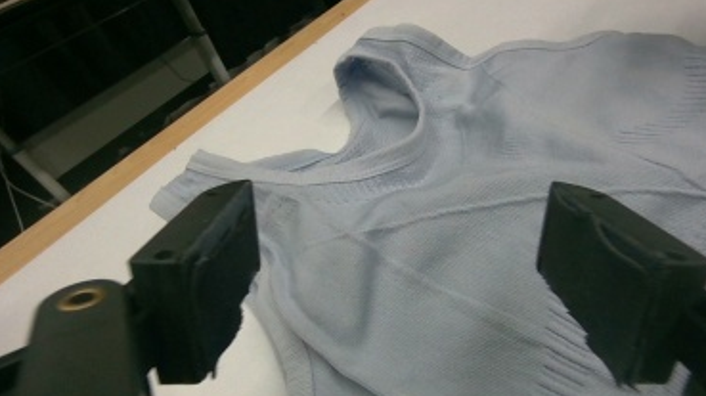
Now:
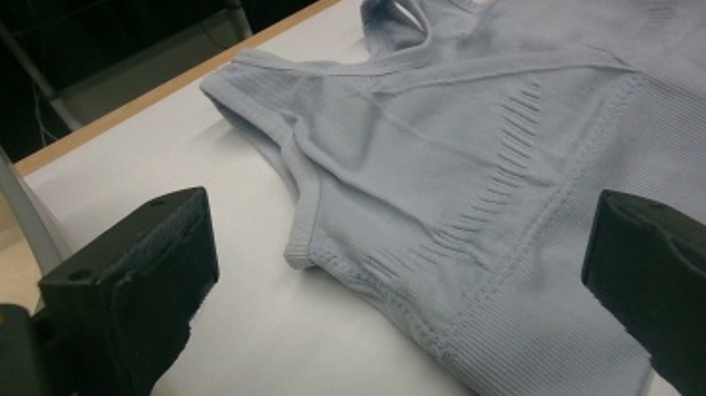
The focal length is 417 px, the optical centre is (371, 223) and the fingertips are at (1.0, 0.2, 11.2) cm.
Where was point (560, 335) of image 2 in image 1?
out of view
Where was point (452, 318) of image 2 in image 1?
out of view
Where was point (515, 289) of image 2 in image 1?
out of view
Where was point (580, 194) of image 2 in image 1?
out of view
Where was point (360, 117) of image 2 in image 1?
[354, 268]
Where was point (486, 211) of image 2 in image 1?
out of view
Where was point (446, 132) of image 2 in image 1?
[470, 285]
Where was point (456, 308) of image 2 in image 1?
out of view
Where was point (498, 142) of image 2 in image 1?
[543, 307]
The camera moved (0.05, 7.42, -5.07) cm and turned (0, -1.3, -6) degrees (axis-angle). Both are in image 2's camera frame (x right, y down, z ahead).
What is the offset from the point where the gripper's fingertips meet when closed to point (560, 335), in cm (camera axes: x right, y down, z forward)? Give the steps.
In image 1: out of view, so can't triangulate
Depth by eye: about 14.4 cm
Right of the camera = (x - centre x) * depth / focal length = (560 - 371) * 14.4 / 417 = 6.5 cm
Down from the camera = (y - centre y) * depth / focal length = (335 - 223) * 14.4 / 417 = 3.9 cm
Offset = (right, down, depth) - fingertips = (6.5, 3.9, 14.4) - (1.0, 0.2, 11.2) = (5.5, 3.7, 3.2) cm
Between the fingers? no
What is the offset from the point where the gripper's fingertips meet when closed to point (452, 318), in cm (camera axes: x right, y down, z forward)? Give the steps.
In image 1: out of view, so can't triangulate
Depth by eye: about 14.4 cm
Right of the camera = (x - centre x) * depth / focal length = (452 - 371) * 14.4 / 417 = 2.8 cm
Down from the camera = (y - centre y) * depth / focal length = (318 - 223) * 14.4 / 417 = 3.3 cm
Offset = (right, down, depth) - fingertips = (2.8, 3.3, 14.4) - (1.0, 0.2, 11.2) = (1.8, 3.1, 3.2) cm
Between the fingers? no
